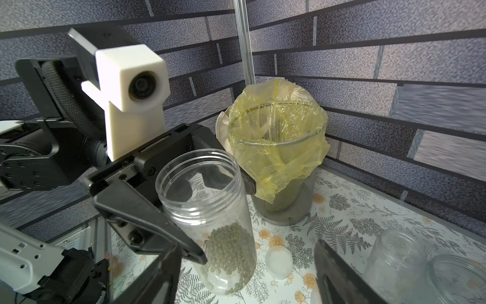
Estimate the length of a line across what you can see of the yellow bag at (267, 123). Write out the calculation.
Actual size ≈ 25.7 cm
Opposite edges: (243, 91), (307, 176)
Size in pixels = √((307 - 243)² + (176 - 91)²) = 106 px
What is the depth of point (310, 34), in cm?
53.3
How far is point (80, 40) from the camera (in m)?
0.101
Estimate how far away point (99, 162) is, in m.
0.193
